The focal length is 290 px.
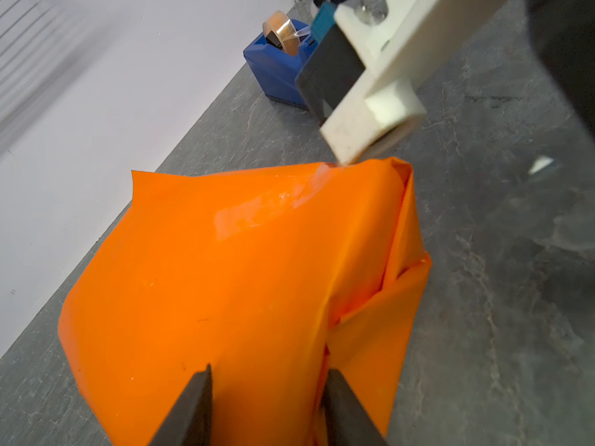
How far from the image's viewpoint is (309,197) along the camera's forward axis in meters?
0.123

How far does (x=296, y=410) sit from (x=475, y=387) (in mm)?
93

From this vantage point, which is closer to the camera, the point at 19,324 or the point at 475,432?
the point at 475,432

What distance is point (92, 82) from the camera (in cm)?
42.1

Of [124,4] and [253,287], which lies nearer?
[253,287]

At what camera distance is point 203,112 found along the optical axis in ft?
1.804

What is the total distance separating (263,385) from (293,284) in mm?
31

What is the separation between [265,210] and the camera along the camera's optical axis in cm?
13.5

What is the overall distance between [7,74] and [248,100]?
1.105 feet

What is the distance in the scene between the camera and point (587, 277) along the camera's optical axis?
13.8 centimetres

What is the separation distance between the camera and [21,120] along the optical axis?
369mm

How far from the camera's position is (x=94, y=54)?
1.371ft

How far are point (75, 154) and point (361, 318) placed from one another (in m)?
0.509

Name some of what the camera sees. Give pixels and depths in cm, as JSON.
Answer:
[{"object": "blue tape dispenser", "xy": [279, 65], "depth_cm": 32.2}]

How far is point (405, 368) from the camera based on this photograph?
0.483 ft

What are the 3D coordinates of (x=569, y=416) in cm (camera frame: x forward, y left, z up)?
(11.7, -9.6, -6.5)

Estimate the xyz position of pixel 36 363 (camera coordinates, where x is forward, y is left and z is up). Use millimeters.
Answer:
(313, 317, -160)

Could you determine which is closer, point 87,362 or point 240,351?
point 240,351
